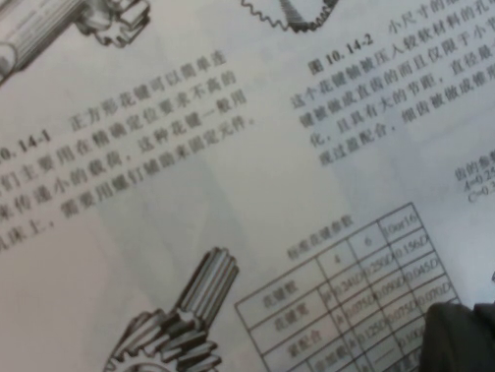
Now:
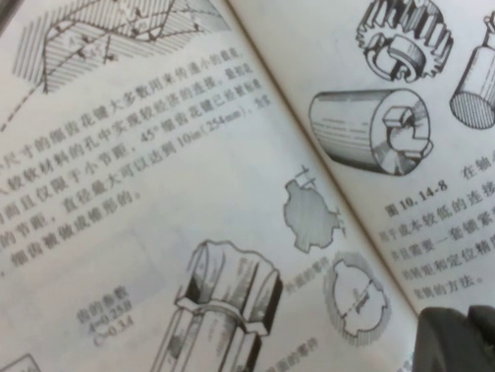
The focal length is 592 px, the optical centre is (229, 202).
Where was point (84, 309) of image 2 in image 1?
[462, 168]
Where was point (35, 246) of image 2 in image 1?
[423, 105]
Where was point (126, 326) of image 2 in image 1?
out of view
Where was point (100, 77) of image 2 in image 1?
out of view
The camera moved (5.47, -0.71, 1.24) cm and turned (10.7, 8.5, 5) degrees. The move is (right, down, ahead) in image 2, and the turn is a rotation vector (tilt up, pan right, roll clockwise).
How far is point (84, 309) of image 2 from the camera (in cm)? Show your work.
In image 1: (462, 168)
Lens distortion: small
Corrected for the turn = (462, 168) rotated by (-10.7, -8.5, -5) degrees = (367, 262)
Disparity in x = 367 - 84 = 283 px
Pixels from centre = 367 - 229 = 138 px
Depth = (focal length * move right - pixels from centre * move ahead) / disparity = (592 * 5.47 - 138 * 1.24) / 283 = (3238.24 - 171.12) / 283 = 3067.12 / 283 = 10.8 cm
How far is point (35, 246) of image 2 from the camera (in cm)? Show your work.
In image 1: (423, 105)
Lens distortion: small
Corrected for the turn = (423, 105) rotated by (-10.7, -8.5, -5) degrees = (323, 206)
Disparity in x = 323 - 35 = 288 px
Pixels from centre = 323 - 229 = 94 px
Depth = (focal length * move right - pixels from centre * move ahead) / disparity = (592 * 5.47 - 94 * 1.24) / 288 = (3238.24 - 116.56) / 288 = 3121.68 / 288 = 10.8 cm
